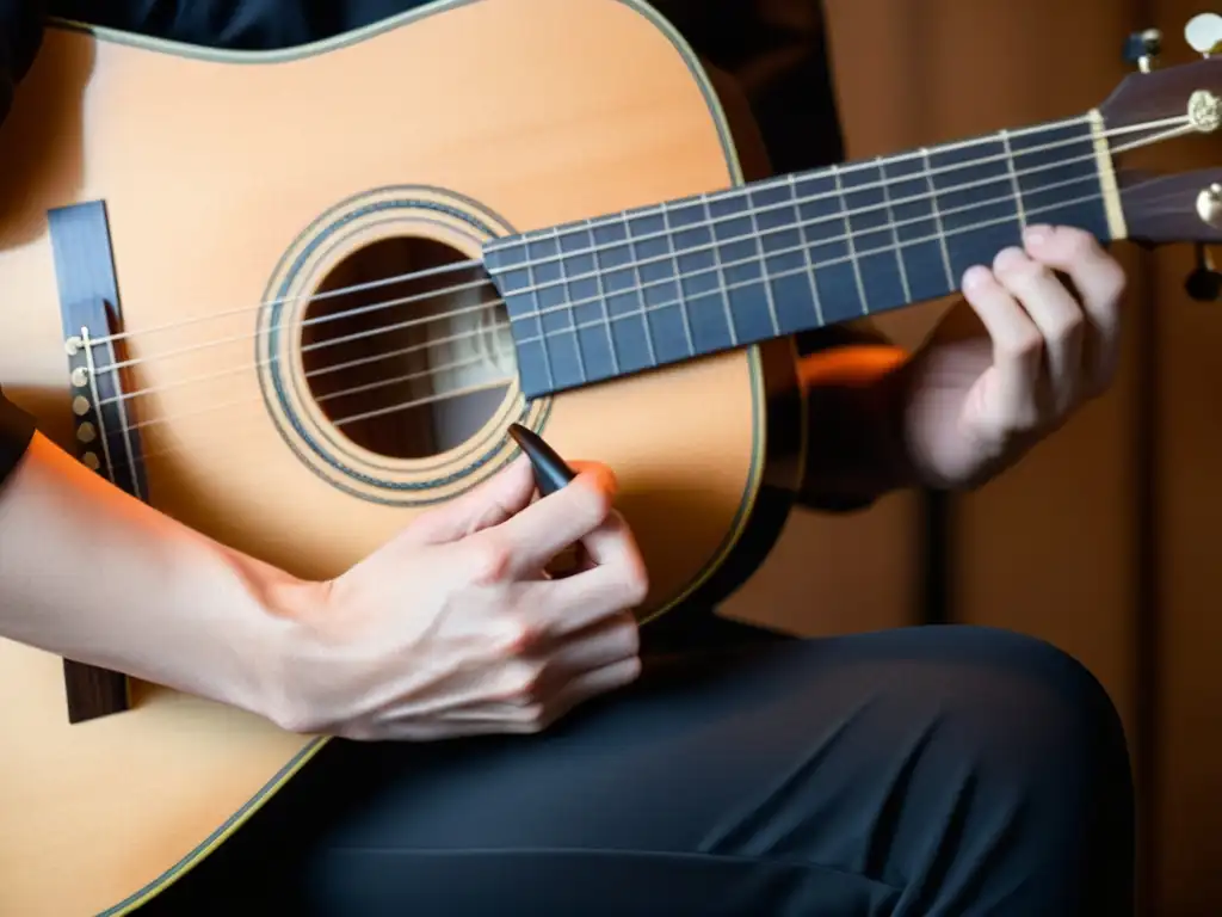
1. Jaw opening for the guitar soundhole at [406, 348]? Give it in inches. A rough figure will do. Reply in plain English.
Edge to edge, the guitar soundhole at [406, 348] spans 4 in.
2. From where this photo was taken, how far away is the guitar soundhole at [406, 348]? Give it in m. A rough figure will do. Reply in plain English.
The range from the camera to the guitar soundhole at [406, 348] is 0.84 m.
